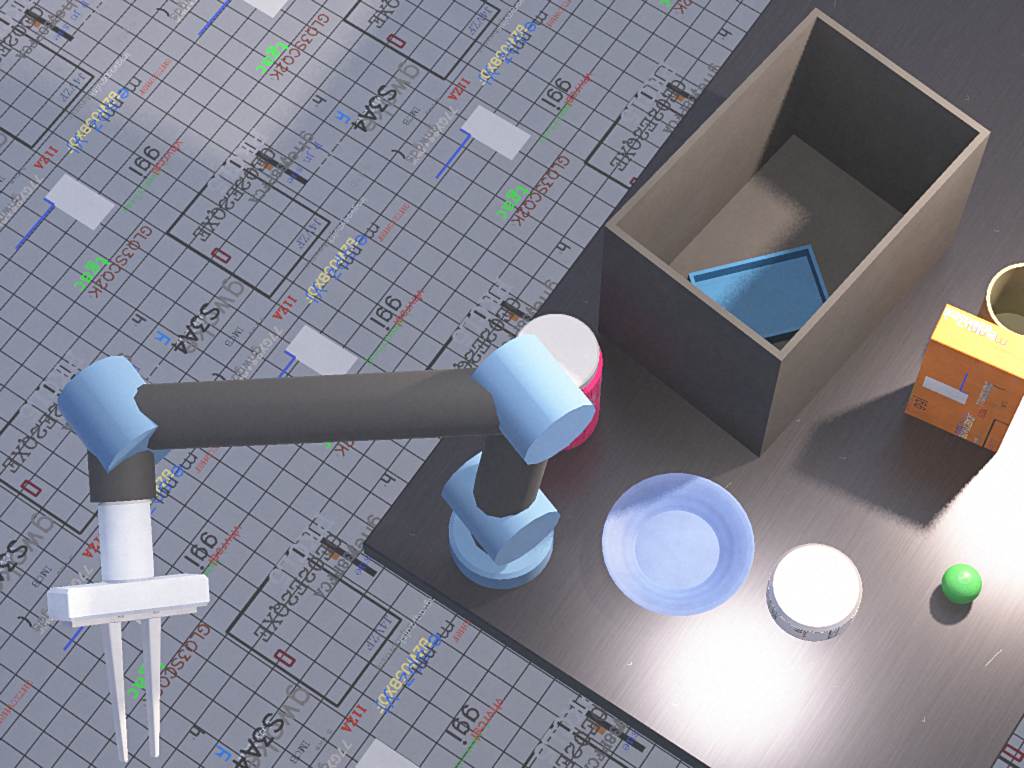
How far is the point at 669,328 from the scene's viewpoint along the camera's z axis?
2.25 metres

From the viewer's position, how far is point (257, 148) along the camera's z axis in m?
3.26

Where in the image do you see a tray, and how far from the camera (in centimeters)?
(768, 291), 239.3 centimeters

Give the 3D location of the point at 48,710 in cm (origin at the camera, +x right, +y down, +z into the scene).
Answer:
(-55.4, 39.0, 295.0)

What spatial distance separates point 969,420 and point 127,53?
4.830ft

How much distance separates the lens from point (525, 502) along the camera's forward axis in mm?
2155

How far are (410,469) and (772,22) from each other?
2.712ft

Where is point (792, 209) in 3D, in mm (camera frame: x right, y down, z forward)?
(276, -172, 2432)

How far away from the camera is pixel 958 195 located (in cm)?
228.7

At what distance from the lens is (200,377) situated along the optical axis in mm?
3127

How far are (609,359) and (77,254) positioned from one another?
41.98 inches

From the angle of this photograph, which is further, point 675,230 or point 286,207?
point 286,207

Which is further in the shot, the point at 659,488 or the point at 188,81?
the point at 188,81

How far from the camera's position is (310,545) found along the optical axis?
3.03m

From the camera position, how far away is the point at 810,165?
2452mm

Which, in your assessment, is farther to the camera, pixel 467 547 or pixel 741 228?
pixel 741 228

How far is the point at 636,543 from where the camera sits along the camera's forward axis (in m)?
2.29

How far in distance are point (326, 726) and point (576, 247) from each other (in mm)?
708

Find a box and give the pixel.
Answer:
[970, 379]
